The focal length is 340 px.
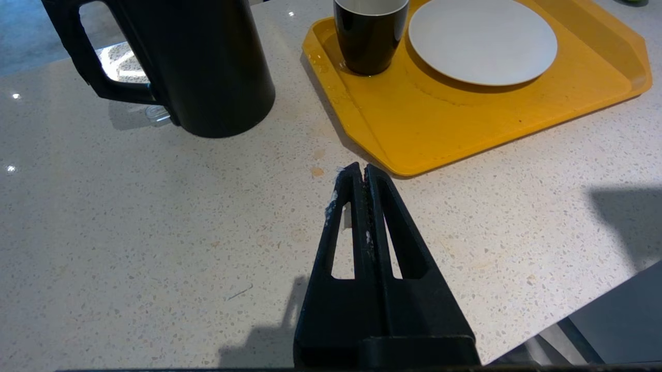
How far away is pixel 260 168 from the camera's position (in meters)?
0.391

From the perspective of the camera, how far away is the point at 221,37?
32.0cm

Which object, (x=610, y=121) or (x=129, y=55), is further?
(x=129, y=55)

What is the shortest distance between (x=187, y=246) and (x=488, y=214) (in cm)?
31.4

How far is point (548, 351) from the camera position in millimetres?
309

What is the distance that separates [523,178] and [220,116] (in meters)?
0.349

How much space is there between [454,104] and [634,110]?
0.225 m

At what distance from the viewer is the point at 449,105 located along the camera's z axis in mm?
429

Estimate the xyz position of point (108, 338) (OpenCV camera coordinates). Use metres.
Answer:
(-0.199, 0.133, 0.302)

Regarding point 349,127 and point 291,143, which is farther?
point 291,143

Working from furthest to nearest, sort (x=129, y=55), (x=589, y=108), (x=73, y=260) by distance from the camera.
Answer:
(x=129, y=55) → (x=589, y=108) → (x=73, y=260)

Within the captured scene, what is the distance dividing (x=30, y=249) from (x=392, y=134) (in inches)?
16.20

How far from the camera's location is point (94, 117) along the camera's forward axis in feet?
1.450

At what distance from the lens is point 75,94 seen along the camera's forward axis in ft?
1.528

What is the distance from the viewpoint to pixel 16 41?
1.800 metres

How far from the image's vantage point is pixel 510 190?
36.7 centimetres

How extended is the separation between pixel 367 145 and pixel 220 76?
0.171m

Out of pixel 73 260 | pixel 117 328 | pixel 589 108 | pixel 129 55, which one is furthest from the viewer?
pixel 129 55

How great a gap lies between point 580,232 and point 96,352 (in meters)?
0.474

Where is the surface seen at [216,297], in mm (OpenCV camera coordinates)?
(-106, 101, 318)

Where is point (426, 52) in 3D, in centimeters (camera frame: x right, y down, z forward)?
(13.4, -19.1, 46.2)

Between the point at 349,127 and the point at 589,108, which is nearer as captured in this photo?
the point at 349,127

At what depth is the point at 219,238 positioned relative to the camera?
348 mm
